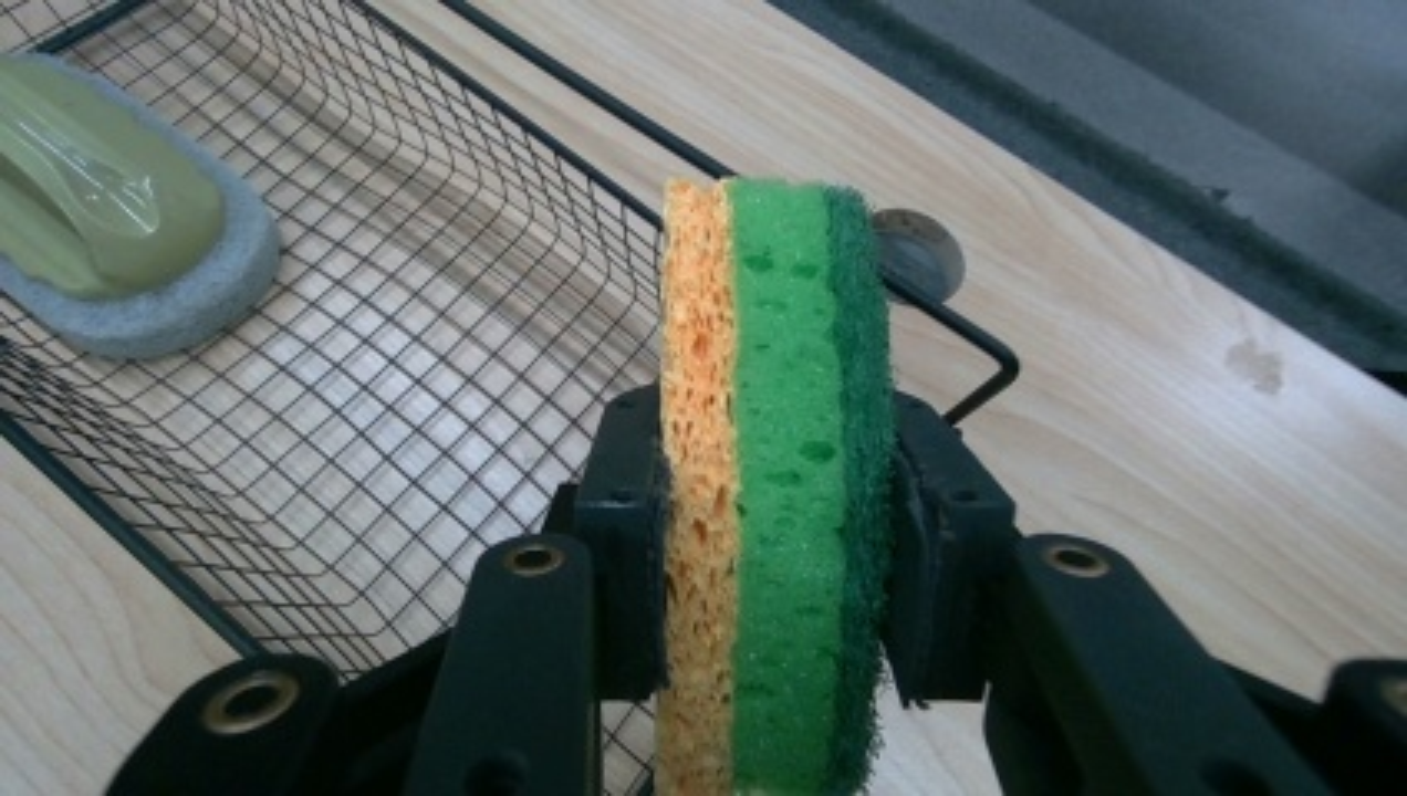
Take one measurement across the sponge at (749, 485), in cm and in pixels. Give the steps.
Actual size ~ 2.4 cm
Opposite edges: (674, 485), (883, 487)
Apparent size = sqrt((883 - 674)**2 + (487 - 485)**2) = 209 px
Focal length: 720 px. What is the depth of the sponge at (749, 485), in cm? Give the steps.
Distance from the camera = focal length * actual size / apparent size = 720 * 2.4 / 209 = 8.3 cm
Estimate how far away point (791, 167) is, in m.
0.312
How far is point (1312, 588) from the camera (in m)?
0.265
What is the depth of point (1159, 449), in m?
0.280
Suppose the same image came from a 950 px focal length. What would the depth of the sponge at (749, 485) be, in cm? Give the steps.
Distance from the camera = focal length * actual size / apparent size = 950 * 2.4 / 209 = 10.9 cm
